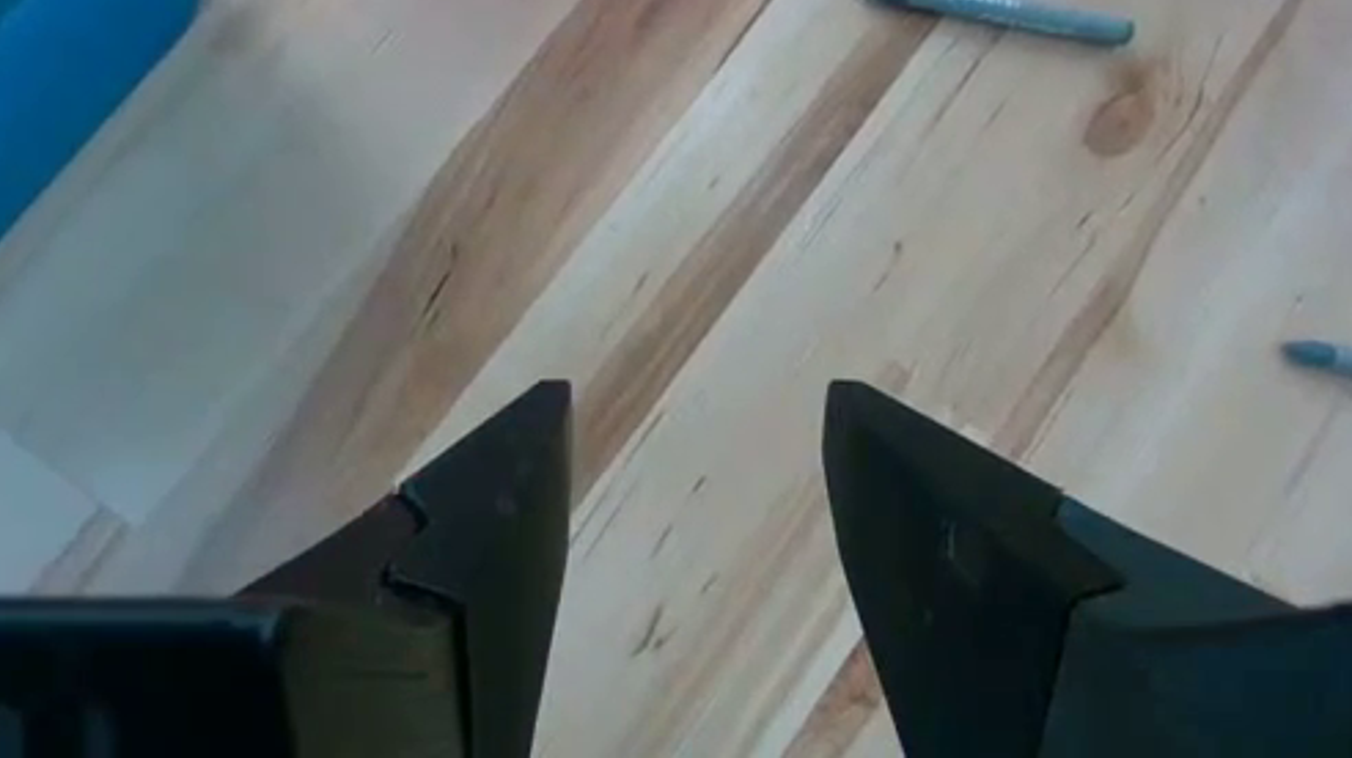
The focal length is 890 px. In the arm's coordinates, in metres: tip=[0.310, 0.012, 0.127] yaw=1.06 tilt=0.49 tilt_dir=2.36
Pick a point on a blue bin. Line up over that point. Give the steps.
Blue bin: at (31, 17)
Going straight down, the gripper lands at: (597, 400)
Gap right in the picture ≈ -0.120 m
Gap up in the picture ≈ 0.077 m
Picture right, in the arm's axes = (cos(yaw), sin(yaw)) = (cos(1.06), sin(1.06)) = (0.489, 0.872)
Picture up, in the arm's axes = (-sin(yaw), cos(yaw)) = (-0.872, 0.489)
Move = gap right × picture right + gap up × picture up = -0.120 × (0.489, 0.872) + 0.077 × (-0.872, 0.489) = (-0.126, -0.067) m
New position = tip + move = (0.310, 0.012) + (-0.126, -0.067) = (0.184, -0.055) m
Length of the move = √((-0.126)² + (-0.067)²) = 0.143 m
Lined up before the move (within 0.02 m)? 0.143 ≥ 0.02, so no
